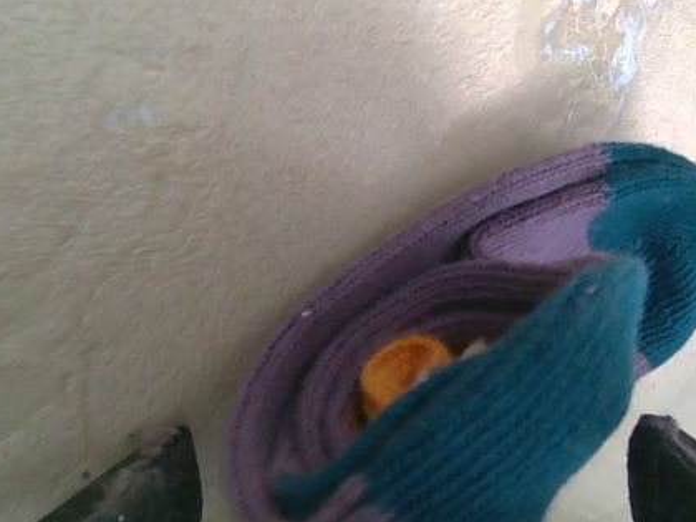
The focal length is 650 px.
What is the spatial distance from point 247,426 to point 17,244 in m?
0.040

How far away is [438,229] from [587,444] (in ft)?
0.139

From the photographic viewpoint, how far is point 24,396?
82 mm

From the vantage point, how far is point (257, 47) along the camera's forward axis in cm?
8.6

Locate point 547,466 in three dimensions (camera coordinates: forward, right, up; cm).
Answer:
(7.4, 2.3, -2.4)

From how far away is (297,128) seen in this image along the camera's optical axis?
0.094 metres

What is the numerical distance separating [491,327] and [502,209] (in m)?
0.026

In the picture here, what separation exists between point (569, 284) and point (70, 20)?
0.211 ft

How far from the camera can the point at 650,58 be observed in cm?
15.3

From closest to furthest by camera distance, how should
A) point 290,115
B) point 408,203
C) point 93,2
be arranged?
point 93,2 → point 290,115 → point 408,203

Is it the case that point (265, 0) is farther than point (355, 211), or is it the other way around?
point (355, 211)

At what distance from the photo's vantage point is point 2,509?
0.280ft

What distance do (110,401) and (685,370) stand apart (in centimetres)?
22.7

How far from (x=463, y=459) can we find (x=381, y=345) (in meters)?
0.028

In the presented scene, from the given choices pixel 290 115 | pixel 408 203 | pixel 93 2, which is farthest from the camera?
pixel 408 203

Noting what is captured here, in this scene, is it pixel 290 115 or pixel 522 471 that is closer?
pixel 522 471

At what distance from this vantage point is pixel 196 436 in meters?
0.101

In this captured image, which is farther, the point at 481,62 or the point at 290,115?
the point at 481,62

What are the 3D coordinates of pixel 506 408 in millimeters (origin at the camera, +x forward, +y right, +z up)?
(71, 18, -16)

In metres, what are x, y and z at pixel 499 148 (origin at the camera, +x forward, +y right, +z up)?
(0.125, 0.030, 0.022)

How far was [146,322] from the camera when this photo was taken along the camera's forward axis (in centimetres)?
8.9

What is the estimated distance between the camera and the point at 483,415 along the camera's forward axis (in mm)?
71

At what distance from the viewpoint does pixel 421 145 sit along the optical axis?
0.111 m
